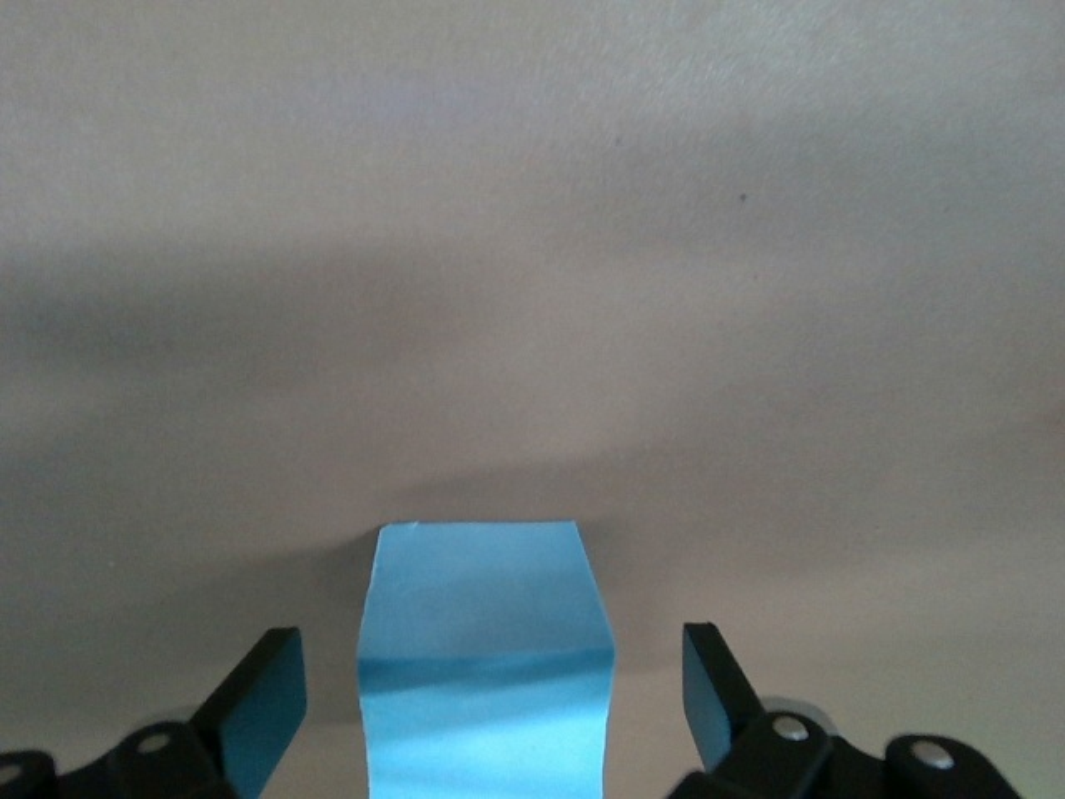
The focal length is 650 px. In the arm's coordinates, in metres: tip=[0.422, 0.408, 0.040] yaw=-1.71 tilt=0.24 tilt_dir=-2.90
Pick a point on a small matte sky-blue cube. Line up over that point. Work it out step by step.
Small matte sky-blue cube: pixel (483, 665)
Spot straight below the gripper: (494, 636)
Offset right in the picture ≈ -0.003 m
Offset up in the picture ≈ 0.008 m (measured in the arm's xy plane; from this camera angle, the point appears below the landing spot)
Picture right, in the arm's axes = (cos(yaw), sin(yaw)) = (cos(-1.71), sin(-1.71)) = (-0.139, -0.990)
Picture up, in the arm's axes = (-sin(yaw), cos(yaw)) = (0.990, -0.139)
Move = offset right * picture right + offset up * picture up = -0.003 * (-0.139, -0.990) + 0.008 * (0.990, -0.139) = (0.008, 0.002) m
Target = tip + move = (0.422, 0.408) + (0.008, 0.002) = (0.430, 0.410) m
Distance to move = sqrt(0.008^2 + 0.002^2) = 0.008 m
Lined up before the move (within 0.02 m)? 0.008 < 0.02, so yes
